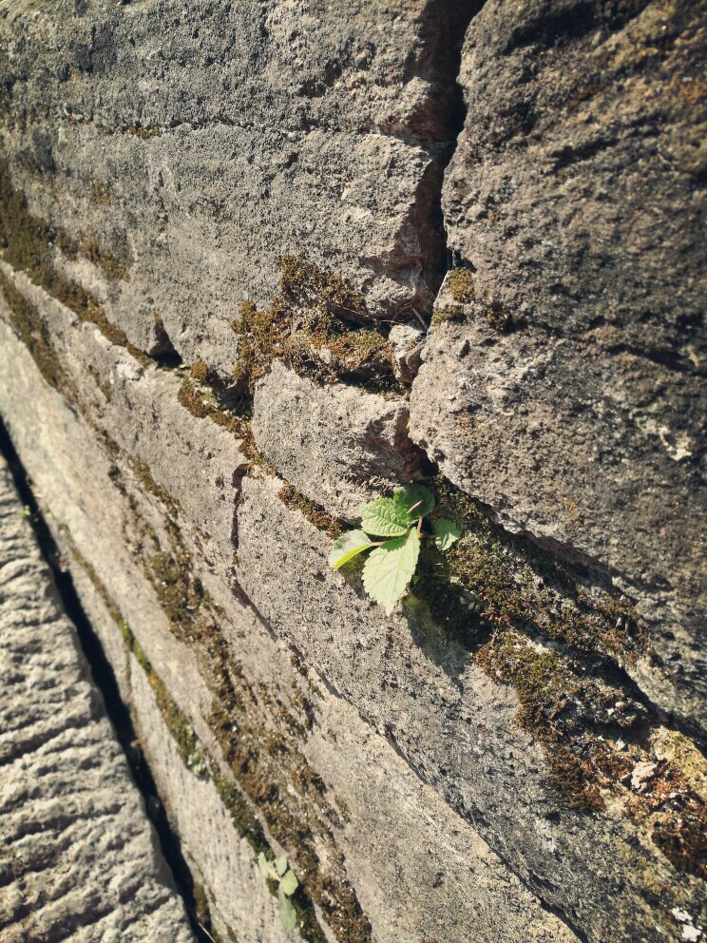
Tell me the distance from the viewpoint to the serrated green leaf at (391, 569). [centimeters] 44.5 cm.
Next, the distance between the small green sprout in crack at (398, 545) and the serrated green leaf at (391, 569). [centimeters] 1.5 cm.
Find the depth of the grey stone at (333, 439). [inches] 19.3 in.
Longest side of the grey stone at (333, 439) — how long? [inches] 3.8 in.
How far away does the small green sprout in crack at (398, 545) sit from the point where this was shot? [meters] 0.453 m.
